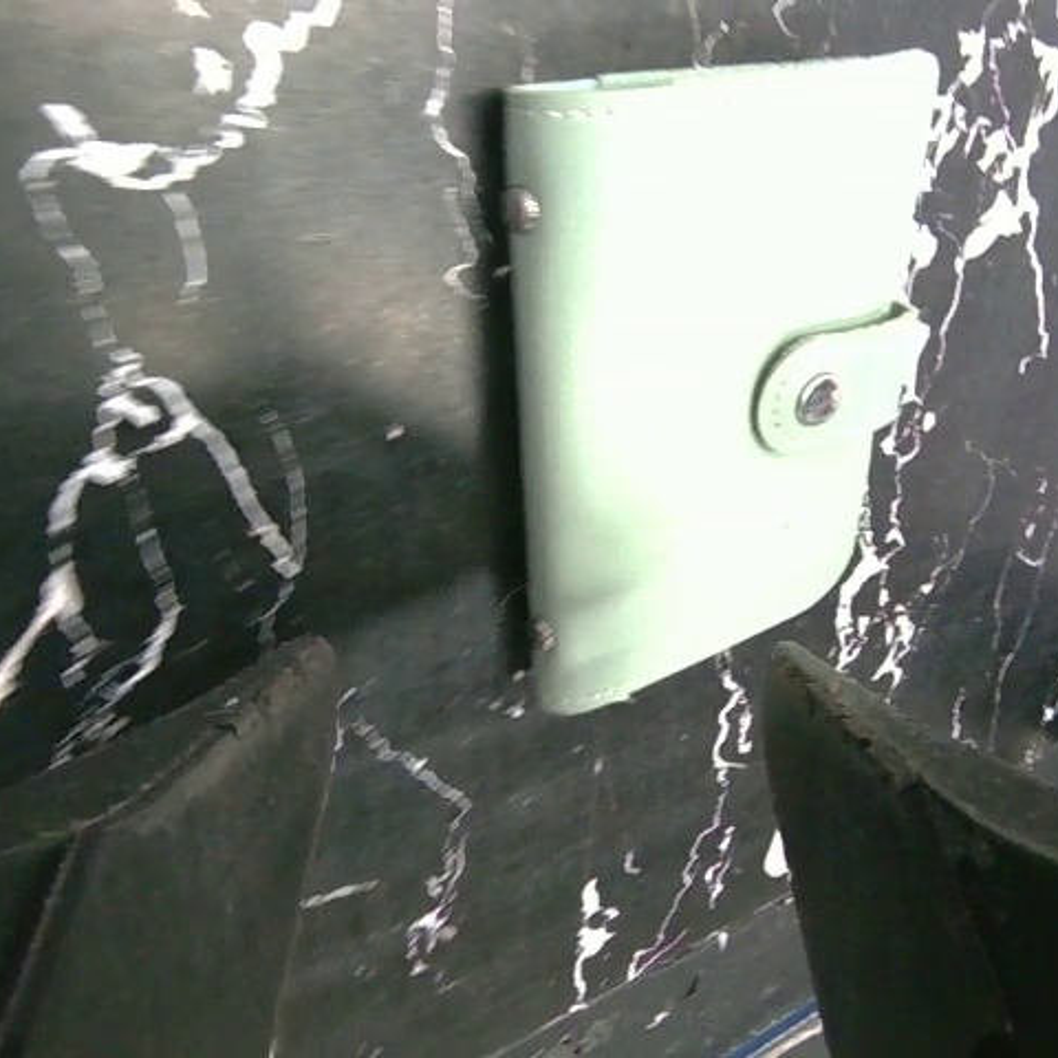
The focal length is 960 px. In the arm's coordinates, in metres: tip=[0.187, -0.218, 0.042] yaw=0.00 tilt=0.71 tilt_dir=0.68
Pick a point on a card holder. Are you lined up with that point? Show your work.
Card holder: at (710, 186)
Where the gripper would land if it went straight down: (472, 590)
Offset right in the image ≈ 0.030 m
Offset up in the image ≈ 0.067 m
Image right, in the arm's axes = (cos(yaw), sin(yaw)) = (cos(0.00), sin(0.00)) = (1.000, 0.000)
Image up, in the arm's axes = (-sin(yaw), cos(yaw)) = (0.000, 1.000)
Move = offset right * image right + offset up * image up = 0.030 * (1.000, 0.000) + 0.067 * (0.000, 1.000) = (0.030, 0.067) m
Goal = tip + move = (0.187, -0.218) + (0.030, 0.067) = (0.217, -0.151) m
Length of the move = sqrt(0.030^2 + 0.067^2) = 0.073 m
Lined up (within 0.02 m)? 0.073 >= 0.02, so no
